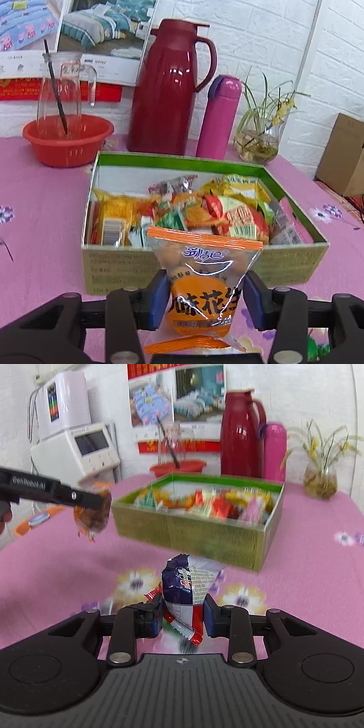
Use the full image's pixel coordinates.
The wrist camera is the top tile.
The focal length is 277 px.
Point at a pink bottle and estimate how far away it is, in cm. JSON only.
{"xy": [218, 117], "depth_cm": 53.2}
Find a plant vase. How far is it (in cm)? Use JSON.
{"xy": [259, 140], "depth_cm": 64.9}
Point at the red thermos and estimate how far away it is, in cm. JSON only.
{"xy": [170, 88], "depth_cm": 50.5}
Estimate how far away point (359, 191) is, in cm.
84.0
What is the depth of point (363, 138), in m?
0.737
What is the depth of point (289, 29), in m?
0.601
